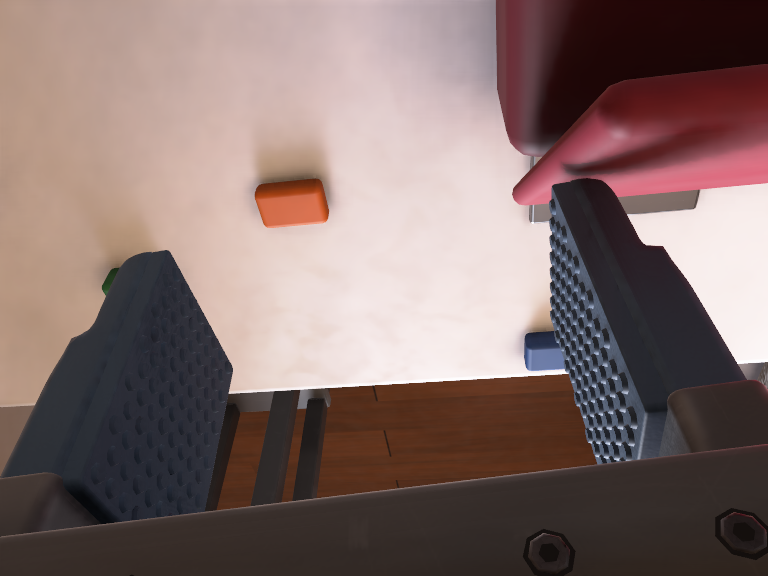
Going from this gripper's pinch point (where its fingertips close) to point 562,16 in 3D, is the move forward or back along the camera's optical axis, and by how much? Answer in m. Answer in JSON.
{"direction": "forward", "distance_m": 0.039}

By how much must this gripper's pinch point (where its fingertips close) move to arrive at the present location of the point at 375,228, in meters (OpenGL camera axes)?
(-0.002, 0.028, -0.155)

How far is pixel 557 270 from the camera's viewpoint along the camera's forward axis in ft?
0.390

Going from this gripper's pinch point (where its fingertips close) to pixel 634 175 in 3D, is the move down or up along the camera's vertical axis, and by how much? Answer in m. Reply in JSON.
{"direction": "up", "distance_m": 0.023}

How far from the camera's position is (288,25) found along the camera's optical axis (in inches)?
8.83

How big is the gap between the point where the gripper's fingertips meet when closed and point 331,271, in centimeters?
17.7

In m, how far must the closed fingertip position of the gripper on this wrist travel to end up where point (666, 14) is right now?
0.116

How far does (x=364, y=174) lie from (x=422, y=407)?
147.5 cm

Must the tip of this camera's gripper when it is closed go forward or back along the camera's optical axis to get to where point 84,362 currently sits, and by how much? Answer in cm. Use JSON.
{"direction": "back", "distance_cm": 3.1}

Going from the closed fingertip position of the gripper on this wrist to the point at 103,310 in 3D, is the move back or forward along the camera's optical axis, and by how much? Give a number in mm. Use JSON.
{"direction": "back", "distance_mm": 20}

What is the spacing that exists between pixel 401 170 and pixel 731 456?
8.47 inches

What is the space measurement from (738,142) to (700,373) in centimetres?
3.7

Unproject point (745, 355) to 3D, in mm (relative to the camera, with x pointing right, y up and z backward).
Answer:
(199, -37, -338)

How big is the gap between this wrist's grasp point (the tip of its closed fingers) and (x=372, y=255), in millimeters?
168

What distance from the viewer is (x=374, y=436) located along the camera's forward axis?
1.793m

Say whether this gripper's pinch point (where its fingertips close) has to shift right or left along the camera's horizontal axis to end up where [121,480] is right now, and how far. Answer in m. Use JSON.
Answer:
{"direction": "left", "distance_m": 0.038}

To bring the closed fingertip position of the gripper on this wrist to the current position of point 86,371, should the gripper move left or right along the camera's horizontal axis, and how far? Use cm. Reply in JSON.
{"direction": "left", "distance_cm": 4.5}

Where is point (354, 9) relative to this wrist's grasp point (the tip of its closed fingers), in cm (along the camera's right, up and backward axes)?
(-0.8, 9.9, -8.8)

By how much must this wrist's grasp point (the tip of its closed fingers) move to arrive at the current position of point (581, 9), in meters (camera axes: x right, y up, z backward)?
(0.057, 0.077, -0.038)

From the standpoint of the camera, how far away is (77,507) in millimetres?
87
